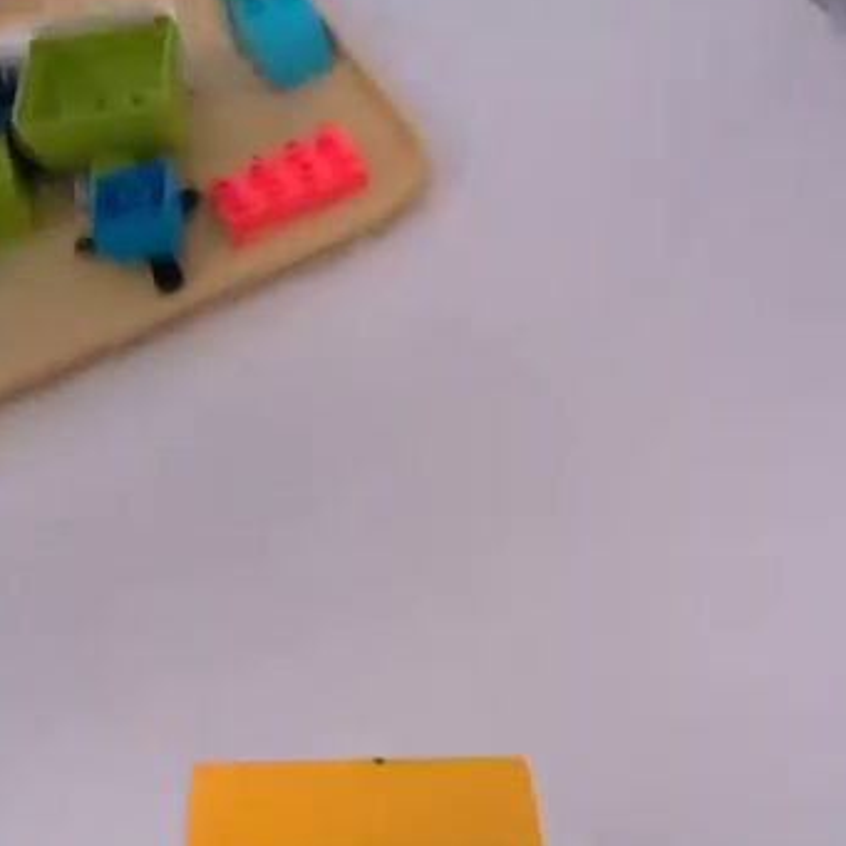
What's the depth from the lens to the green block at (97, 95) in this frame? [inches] 16.6 inches.
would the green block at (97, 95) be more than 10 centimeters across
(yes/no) No.
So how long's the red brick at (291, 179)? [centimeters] 6.6 centimeters.
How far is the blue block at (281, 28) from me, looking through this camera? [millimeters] 434 millimeters.
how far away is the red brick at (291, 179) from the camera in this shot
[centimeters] 40.7 centimeters.
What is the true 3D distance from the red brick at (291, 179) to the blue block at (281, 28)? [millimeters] 84 millimeters.
